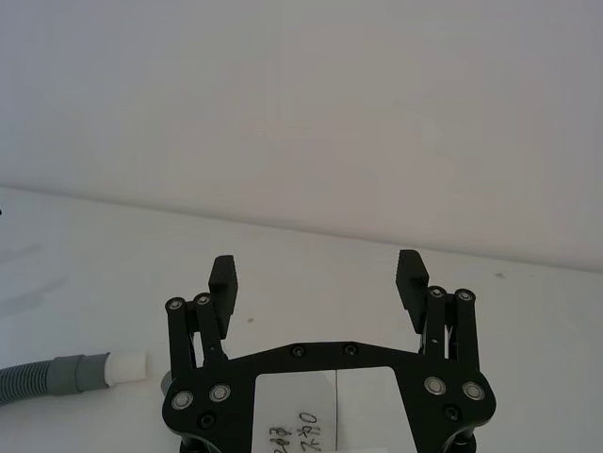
nearer to lens (the spot at (336,297) / the spot at (280,202)): The spot at (336,297).
the spot at (90,198) depth from viewpoint: 490 mm.
the spot at (140,287) z-depth: 351 mm.
the spot at (440,406) / the spot at (336,297) distance: 253 mm.
the spot at (478,177) or the spot at (440,406) in front: The spot at (440,406).
